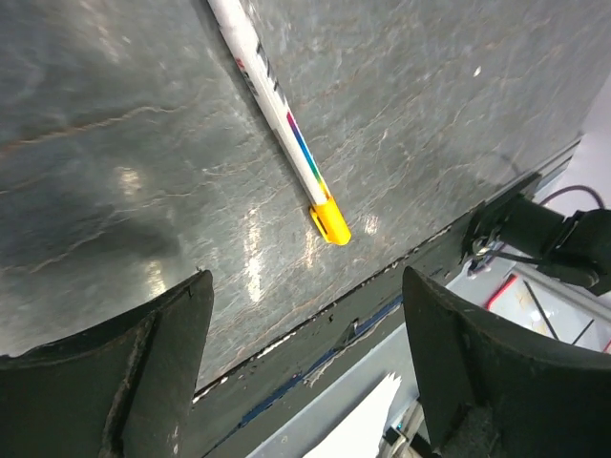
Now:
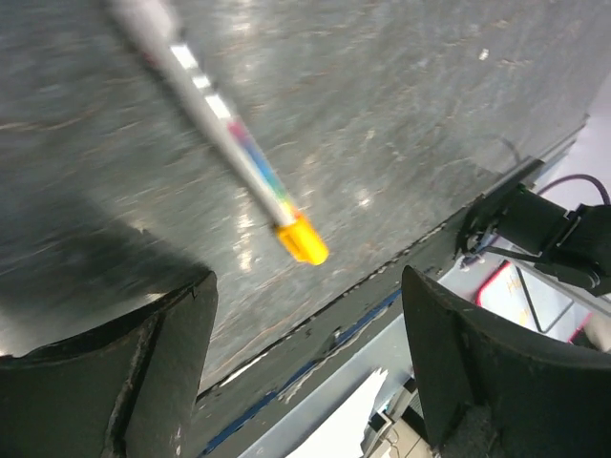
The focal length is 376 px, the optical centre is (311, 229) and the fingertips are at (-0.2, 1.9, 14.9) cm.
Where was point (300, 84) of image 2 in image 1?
[332, 89]
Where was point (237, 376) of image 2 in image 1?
[270, 350]
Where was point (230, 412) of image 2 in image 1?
[262, 389]
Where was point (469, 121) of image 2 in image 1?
[467, 130]
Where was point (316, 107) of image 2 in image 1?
[343, 108]
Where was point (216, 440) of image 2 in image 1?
[249, 415]
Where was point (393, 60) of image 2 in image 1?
[402, 73]
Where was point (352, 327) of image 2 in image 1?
[369, 320]
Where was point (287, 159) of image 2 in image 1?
[320, 150]
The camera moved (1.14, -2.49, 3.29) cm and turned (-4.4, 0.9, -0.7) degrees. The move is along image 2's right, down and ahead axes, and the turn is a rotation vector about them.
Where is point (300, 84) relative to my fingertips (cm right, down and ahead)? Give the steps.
Same point in image 1: (332, 89)
Lens distortion: small
With the camera's turn undone = (332, 89) rotated by (4.4, -0.9, 0.7) degrees = (329, 55)
Shift in x = 329 - 300 = 29 px
Pixels from centre = 329 - 311 = 18 px
Depth = (focal length * move right - pixels from centre * move ahead) / shift = (376 * 1.14 - 18 * 3.29) / 29 = (428.64 - 59.22) / 29 = 369.42 / 29 = 12.7 cm
Right of the camera = (x - centre x) * depth / focal length = (300 - 311) * 12.7 / 376 = -0.4 cm
Down from the camera = (y - centre y) * depth / focal length = (84 - 229) * 12.7 / 376 = -4.9 cm
From the fingertips = (right, down, depth) - fingertips = (-0.4, -4.9, 12.7) - (-0.2, 1.9, 14.9) = (-0.2, -6.8, -2.2) cm
Between the fingers? no
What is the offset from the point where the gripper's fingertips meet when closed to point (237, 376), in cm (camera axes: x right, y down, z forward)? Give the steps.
Same point in image 1: (270, 350)
Lens distortion: small
With the camera's turn undone = (270, 350) rotated by (4.4, -0.9, 0.7) degrees = (264, 319)
Shift in y = 319 - 376 = -57 px
Pixels from centre = 319 - 229 = 90 px
Depth = (focal length * move down - pixels from centre * move ahead) / shift = (376 * (-2.49) - 90 * 3.29) / (-57) = (-936.24 - 296.1) / (-57) = -1232.34 / (-57) = 21.6 cm
Right of the camera = (x - centre x) * depth / focal length = (237 - 311) * 21.6 / 376 = -4.3 cm
Down from the camera = (y - centre y) * depth / focal length = (376 - 229) * 21.6 / 376 = 8.4 cm
From the fingertips = (right, down, depth) - fingertips = (-4.3, 8.4, 21.6) - (-0.2, 1.9, 14.9) = (-4.1, 6.5, 6.7) cm
Between the fingers? no
